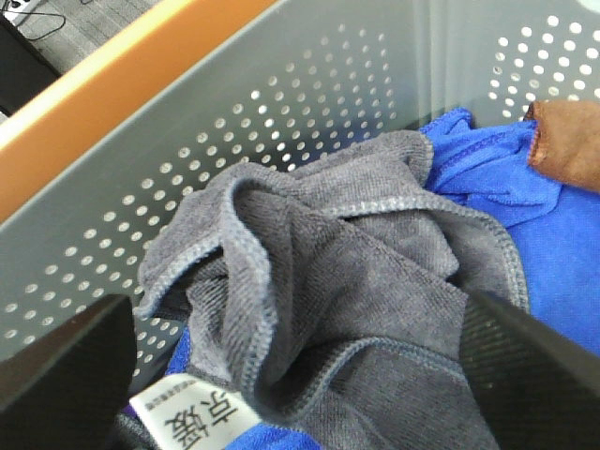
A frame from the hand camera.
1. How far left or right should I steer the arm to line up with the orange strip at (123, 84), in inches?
Left: 2.4 inches
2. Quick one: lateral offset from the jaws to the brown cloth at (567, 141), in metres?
Right: 0.127 metres
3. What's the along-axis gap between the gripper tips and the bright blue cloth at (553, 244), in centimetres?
Approximately 8.8 centimetres
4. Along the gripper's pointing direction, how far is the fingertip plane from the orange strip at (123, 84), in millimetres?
Approximately 68 millimetres
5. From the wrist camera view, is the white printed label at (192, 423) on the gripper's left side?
Yep
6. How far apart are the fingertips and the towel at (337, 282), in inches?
Approximately 1.7 inches
